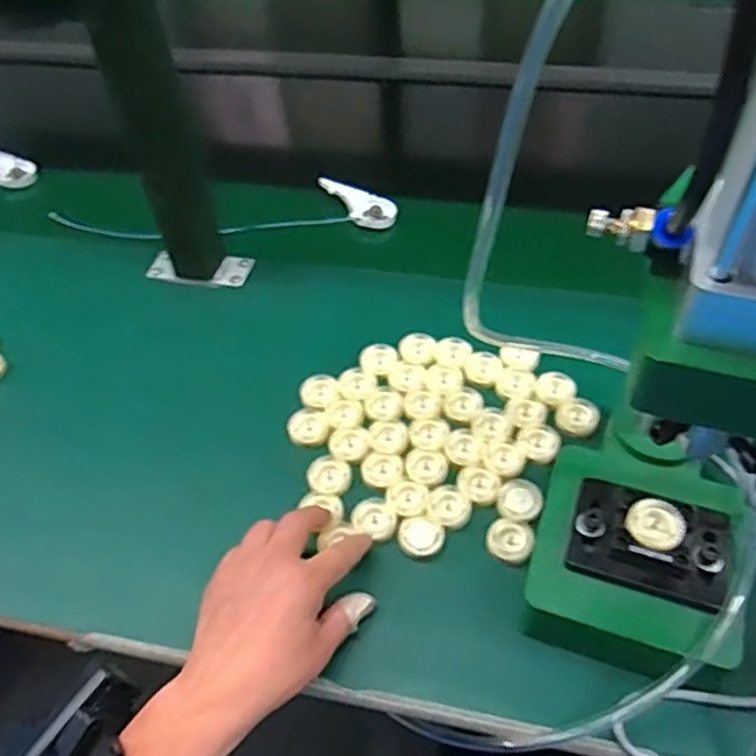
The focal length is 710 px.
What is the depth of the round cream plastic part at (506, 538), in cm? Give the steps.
Opposite edges: (485, 541), (534, 541)
Real size ≈ 3.4 cm
Size in pixels = 534 - 485 = 49 px
Depth = focal length * real size / size in pixels = 710 * 3.4 / 49 = 49.3 cm
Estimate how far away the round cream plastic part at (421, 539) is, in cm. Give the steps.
Opposite edges: (396, 536), (445, 536)
Real size ≈ 3.4 cm
Size in pixels = 445 - 396 = 49 px
Depth = focal length * real size / size in pixels = 710 * 3.4 / 49 = 49.3 cm
